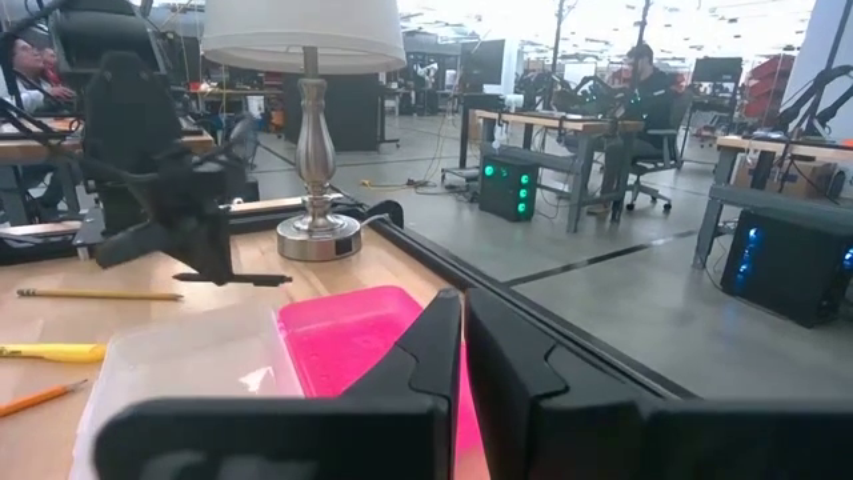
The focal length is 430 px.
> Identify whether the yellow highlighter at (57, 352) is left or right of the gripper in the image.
It's left for the yellow highlighter at (57, 352).
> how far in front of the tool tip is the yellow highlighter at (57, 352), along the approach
Approximately 22.7 cm.
